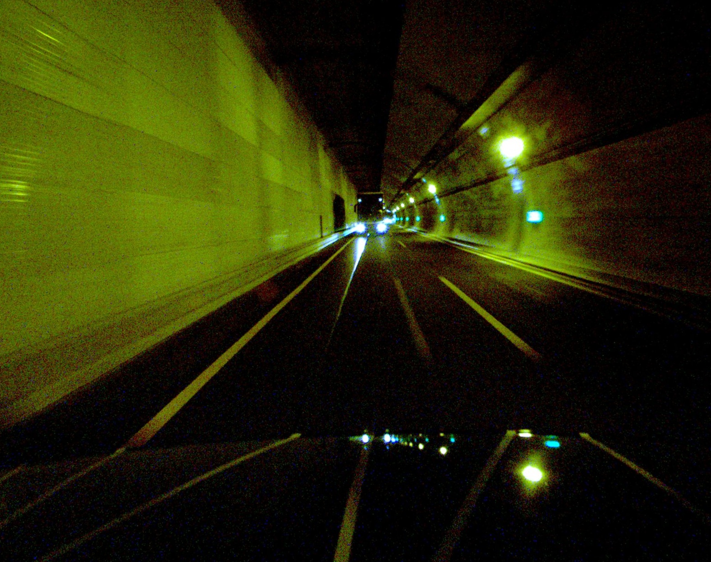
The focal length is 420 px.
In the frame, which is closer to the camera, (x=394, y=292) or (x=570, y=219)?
(x=394, y=292)

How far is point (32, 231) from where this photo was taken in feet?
15.4

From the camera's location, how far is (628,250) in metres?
8.92

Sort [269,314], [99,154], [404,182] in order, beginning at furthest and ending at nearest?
1. [404,182]
2. [269,314]
3. [99,154]

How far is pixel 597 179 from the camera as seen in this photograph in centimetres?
981

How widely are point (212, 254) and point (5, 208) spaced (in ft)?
17.8

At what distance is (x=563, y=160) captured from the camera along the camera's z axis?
1114cm

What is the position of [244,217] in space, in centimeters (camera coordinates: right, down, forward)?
(-317, -186, 1206)

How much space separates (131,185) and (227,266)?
436 cm

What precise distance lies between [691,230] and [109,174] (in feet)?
31.6

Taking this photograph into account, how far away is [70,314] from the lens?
17.4ft

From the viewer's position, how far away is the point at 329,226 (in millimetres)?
33501

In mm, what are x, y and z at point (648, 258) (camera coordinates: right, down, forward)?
(5949, -452, 8186)

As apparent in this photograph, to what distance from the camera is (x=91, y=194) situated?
5.60 m

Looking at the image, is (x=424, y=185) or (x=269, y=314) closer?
(x=269, y=314)

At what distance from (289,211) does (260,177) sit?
14.9 feet

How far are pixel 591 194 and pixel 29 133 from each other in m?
11.3

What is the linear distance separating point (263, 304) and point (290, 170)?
1156 cm

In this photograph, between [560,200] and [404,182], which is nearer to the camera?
[560,200]

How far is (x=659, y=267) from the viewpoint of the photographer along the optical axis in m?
7.82

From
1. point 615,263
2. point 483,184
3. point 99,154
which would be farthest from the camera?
point 483,184

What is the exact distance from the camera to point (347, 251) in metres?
21.2

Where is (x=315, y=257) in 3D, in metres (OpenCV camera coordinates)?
(-1.71, -1.14, 18.95)
